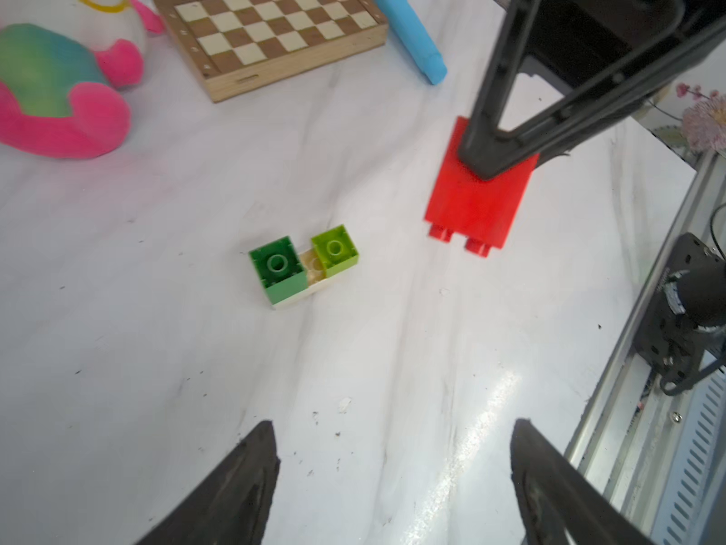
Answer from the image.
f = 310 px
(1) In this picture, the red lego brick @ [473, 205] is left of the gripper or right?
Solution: right
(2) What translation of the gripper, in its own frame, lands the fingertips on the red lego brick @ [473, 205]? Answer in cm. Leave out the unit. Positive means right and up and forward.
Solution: 2.7, 5.7, 4.2
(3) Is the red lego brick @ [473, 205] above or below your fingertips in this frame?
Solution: above
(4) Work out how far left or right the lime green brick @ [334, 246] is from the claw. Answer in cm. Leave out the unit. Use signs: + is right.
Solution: -5.2
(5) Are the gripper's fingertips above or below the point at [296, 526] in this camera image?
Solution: above
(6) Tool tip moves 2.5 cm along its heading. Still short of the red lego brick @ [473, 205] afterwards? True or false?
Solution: true
